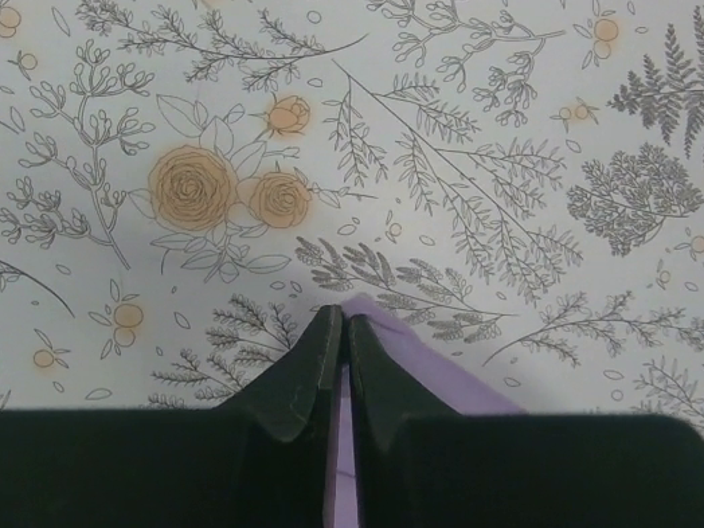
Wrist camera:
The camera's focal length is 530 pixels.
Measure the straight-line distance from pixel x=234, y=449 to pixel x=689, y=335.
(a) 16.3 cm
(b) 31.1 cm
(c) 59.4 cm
b

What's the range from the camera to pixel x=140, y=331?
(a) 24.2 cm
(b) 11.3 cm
a

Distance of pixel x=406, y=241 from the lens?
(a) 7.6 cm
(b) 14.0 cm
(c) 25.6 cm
c

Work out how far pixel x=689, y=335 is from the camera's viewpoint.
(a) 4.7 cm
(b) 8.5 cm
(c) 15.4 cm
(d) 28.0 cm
d

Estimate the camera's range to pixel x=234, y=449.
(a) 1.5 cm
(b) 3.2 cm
b

